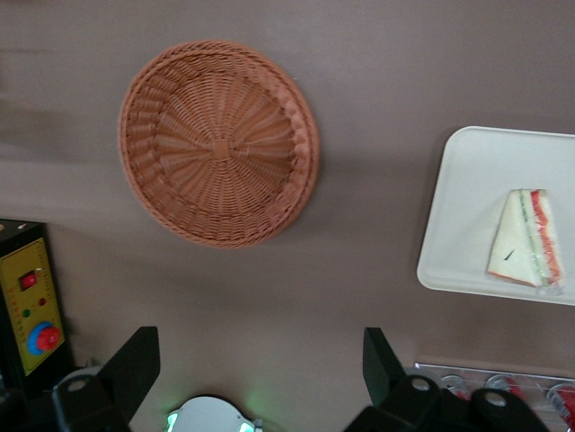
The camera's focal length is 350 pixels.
Has pixel column 114, row 392 got more than 8 centimetres of space between it and the camera? Answer yes or no. Answer: yes
I'd like the distance from the camera to the tray at column 467, row 206. Measure in centimetres. A rough figure will do. Leave out the unit. Answer: 53
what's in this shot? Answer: A round woven basket and a white tray with a wrapped sandwich sit on a grey surface, with black gripper parts and a yellow-faced control box at the edges.
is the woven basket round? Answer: Yes, it's round.
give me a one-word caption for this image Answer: Tabletop
Straight-line distance, the tray at column 467, row 206 to pixel column 426, row 403 in centimetres? A rough figure will do. Leave out the unit. Answer: 50
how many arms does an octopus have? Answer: An octopus has eight arms.
